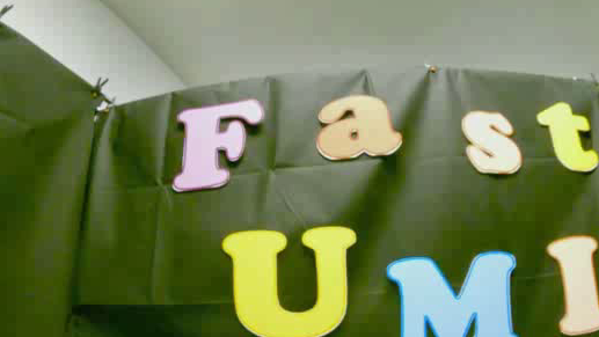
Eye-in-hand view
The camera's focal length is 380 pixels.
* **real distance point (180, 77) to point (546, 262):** 314.6 cm
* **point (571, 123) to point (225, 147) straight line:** 117.2 cm
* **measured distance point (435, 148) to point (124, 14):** 248.5 cm
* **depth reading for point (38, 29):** 152.4 cm
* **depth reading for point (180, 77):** 315.4 cm
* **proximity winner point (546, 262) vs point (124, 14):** Point (546, 262)
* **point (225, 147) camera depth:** 118.1 cm
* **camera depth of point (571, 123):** 101.8 cm
